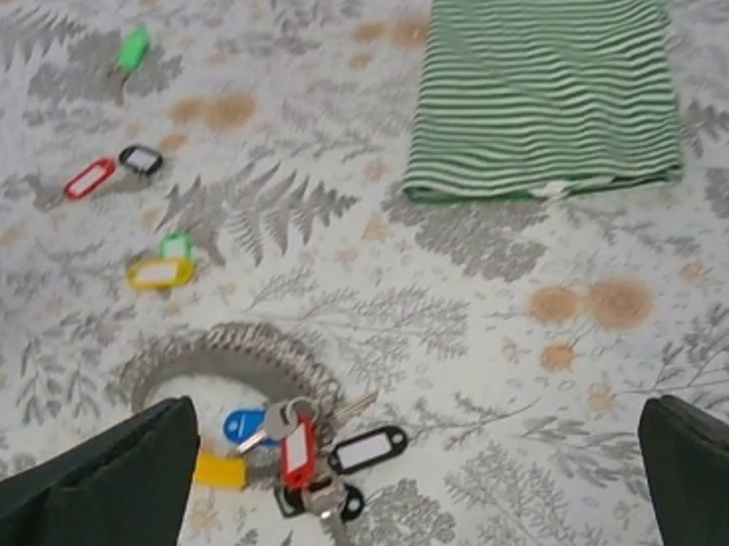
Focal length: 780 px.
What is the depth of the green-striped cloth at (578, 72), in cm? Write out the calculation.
Physical span ≈ 18.8 cm
Edge pixels: (421, 85), (667, 65)
Apparent span = sqrt((667 - 421)^2 + (85 - 65)^2) = 247 px
Distance from the camera = focal length * physical span / apparent span = 780 * 18.8 / 247 = 59.4 cm
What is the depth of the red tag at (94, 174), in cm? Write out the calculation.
Physical span ≈ 4.6 cm
Edge pixels: (68, 197), (112, 160)
Apparent span = sqrt((112 - 68)^2 + (197 - 160)^2) = 57 px
Distance from the camera = focal length * physical span / apparent span = 780 * 4.6 / 57 = 62.9 cm
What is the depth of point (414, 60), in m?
0.652
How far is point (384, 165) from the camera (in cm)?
58.9
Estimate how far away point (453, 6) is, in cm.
67.0
